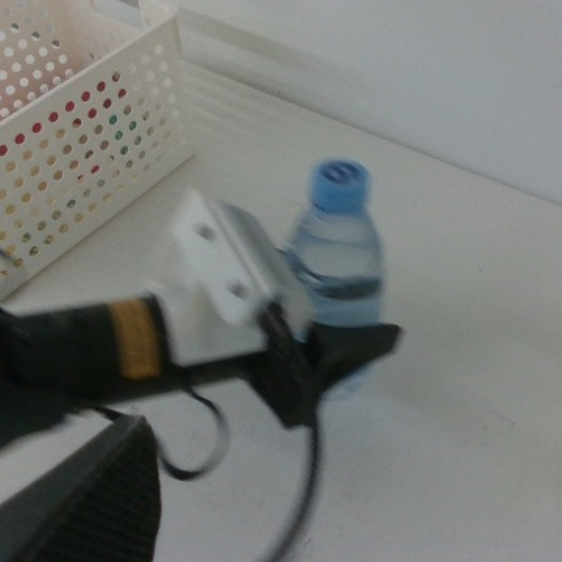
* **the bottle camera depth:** 15 inches
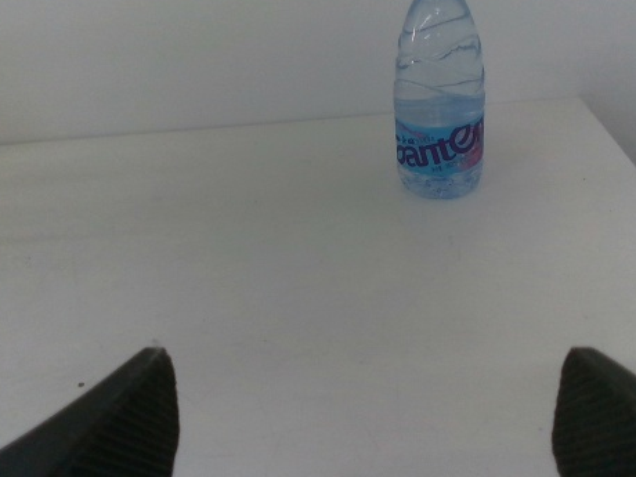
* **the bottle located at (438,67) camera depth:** 17 inches
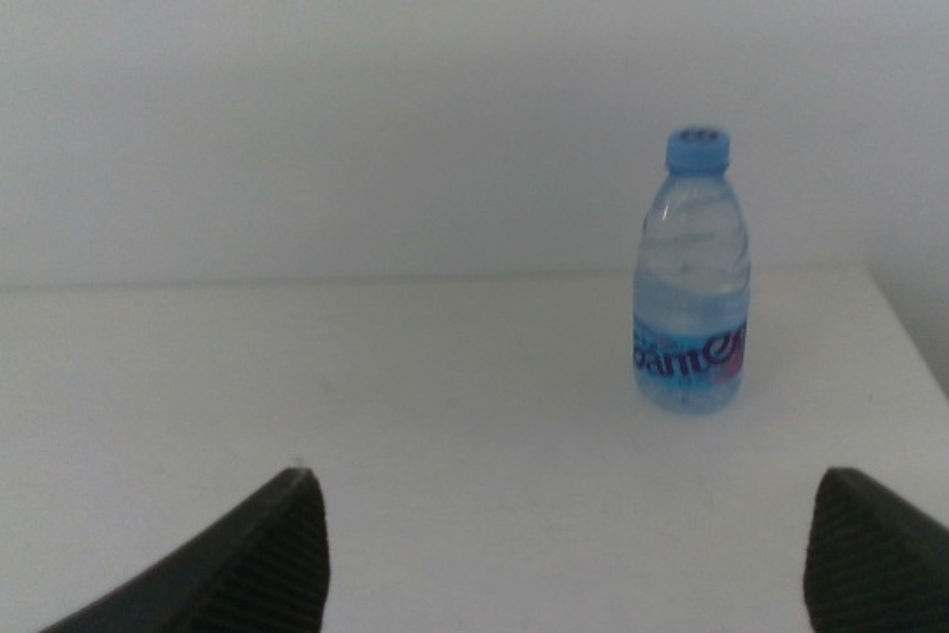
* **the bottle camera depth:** 17 inches
